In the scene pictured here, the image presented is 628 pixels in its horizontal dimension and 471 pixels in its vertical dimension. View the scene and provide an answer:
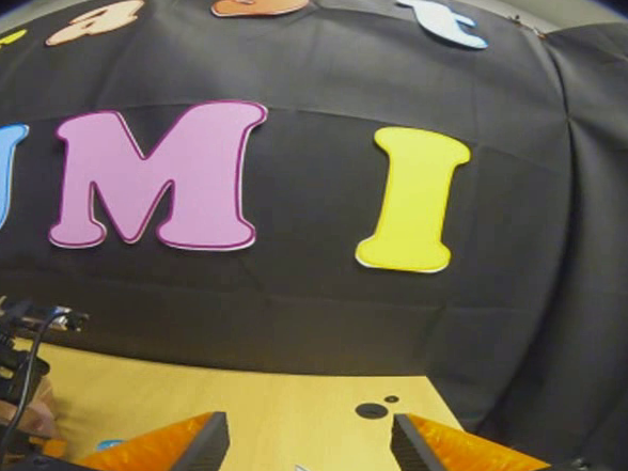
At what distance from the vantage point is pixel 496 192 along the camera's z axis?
0.50m

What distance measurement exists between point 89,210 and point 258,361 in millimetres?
444

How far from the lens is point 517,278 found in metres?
0.55

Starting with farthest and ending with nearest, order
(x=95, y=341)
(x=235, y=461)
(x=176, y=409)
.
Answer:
1. (x=95, y=341)
2. (x=176, y=409)
3. (x=235, y=461)

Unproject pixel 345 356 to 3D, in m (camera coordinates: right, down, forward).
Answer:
(0.060, 0.252, 0.563)

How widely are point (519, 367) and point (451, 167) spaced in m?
0.57

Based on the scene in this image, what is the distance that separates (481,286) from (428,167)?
0.27 m

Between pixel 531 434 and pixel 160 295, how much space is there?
35.08 inches

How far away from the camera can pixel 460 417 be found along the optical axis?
628 mm

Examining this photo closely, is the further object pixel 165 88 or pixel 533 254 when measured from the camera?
pixel 533 254

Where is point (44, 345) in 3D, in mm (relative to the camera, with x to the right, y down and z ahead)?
(-661, 243, 521)

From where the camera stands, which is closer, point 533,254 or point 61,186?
point 61,186

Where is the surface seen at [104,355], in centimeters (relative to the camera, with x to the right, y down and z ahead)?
(-46.2, 26.3, 54.4)

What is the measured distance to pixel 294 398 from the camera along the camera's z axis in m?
0.49

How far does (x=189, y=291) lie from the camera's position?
1.649ft

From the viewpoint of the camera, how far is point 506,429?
559 mm

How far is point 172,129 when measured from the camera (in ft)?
1.42

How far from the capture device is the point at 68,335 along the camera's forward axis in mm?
508

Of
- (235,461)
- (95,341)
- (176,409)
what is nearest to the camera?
(235,461)

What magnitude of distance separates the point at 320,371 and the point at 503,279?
0.42 metres

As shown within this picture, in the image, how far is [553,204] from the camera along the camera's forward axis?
51.6cm

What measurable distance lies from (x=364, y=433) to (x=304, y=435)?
0.313 feet

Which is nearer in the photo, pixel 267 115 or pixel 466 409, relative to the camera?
pixel 267 115
